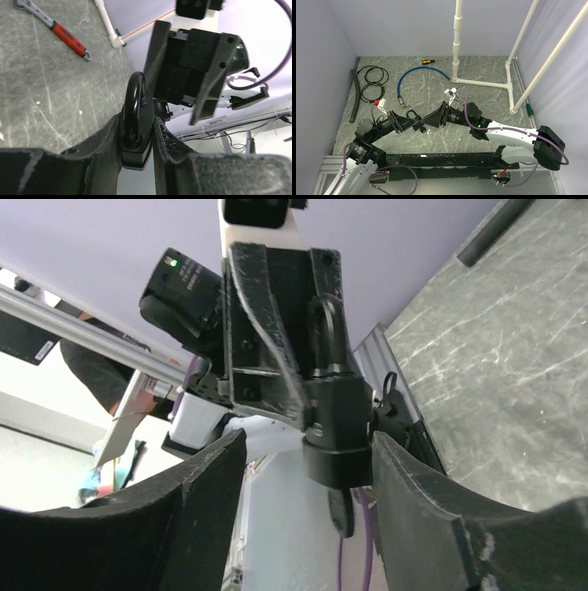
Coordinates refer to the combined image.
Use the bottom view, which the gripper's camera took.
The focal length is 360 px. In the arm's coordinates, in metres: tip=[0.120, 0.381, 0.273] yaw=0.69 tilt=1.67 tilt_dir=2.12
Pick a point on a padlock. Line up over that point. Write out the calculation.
Padlock: at (337, 436)
Going straight down, the gripper lands at: (335, 451)
Error right in the image ≈ 0.005 m
Error up in the image ≈ 0.003 m
Image right, in the arm's axes = (cos(yaw), sin(yaw)) = (cos(0.69), sin(0.69)) = (0.771, 0.637)
Image up, in the arm's axes = (-sin(yaw), cos(yaw)) = (-0.637, 0.771)
Move = error right * image right + error up * image up = 0.005 * (0.771, 0.637) + 0.003 * (-0.637, 0.771) = (0.002, 0.005) m
Target = tip + move = (0.120, 0.381) + (0.002, 0.005) = (0.122, 0.386) m
Distance to move = sqrt(0.002^2 + 0.005^2) = 0.005 m
Lined up to begin with (within 0.02 m)? 0.005 < 0.02, so yes
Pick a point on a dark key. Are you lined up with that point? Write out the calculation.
Dark key: at (341, 513)
Going straight down, the gripper lands at: (335, 451)
Error right in the image ≈ -0.028 m
Error up in the image ≈ -0.008 m
Image right, in the arm's axes = (cos(yaw), sin(yaw)) = (cos(0.69), sin(0.69)) = (0.771, 0.637)
Image up, in the arm's axes = (-sin(yaw), cos(yaw)) = (-0.637, 0.771)
Move = error right * image right + error up * image up = -0.028 * (0.771, 0.637) + (-0.008) * (-0.637, 0.771) = (-0.016, -0.024) m
Target = tip + move = (0.120, 0.381) + (-0.016, -0.024) = (0.104, 0.357) m
Distance to move = sqrt((-0.016)^2 + (-0.024)^2) = 0.029 m
Lined up (within 0.02 m)? 0.029 >= 0.02, so no
